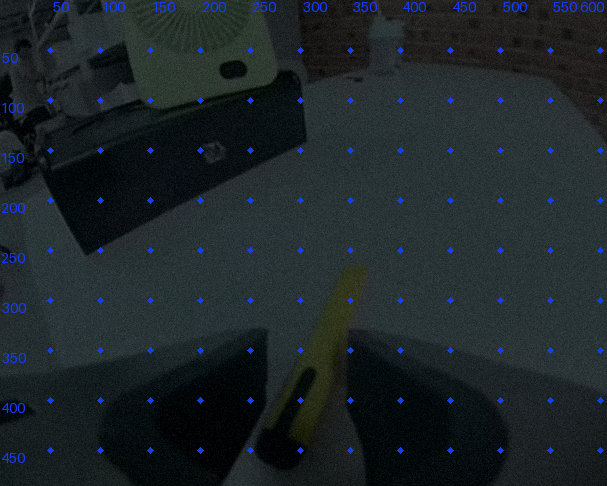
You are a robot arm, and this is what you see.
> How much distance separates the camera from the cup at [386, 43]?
Somewhere near 59 cm.
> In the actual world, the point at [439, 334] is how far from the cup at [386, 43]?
Just about 75 cm.
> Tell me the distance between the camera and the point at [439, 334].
It's 12 cm away.
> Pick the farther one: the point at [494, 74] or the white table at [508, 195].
It's the point at [494, 74].
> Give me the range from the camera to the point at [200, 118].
That's 20 cm.
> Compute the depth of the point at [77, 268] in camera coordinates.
17 cm from the camera.
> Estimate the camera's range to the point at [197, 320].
About 14 cm from the camera.
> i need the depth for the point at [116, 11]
I'd say 94 cm.
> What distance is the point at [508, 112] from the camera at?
The point at [508, 112] sits about 36 cm away.
